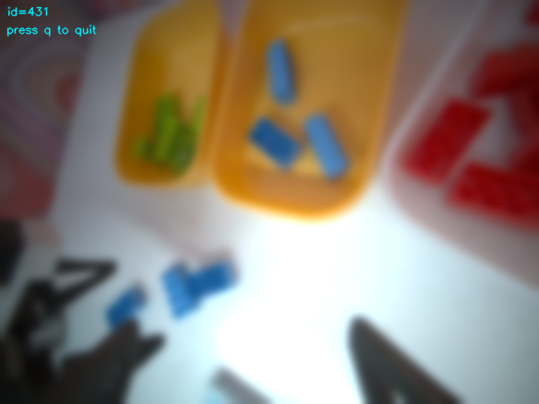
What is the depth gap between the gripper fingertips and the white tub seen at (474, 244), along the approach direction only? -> 9.4 centimeters
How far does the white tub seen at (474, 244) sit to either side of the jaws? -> 20.1 centimeters to the right
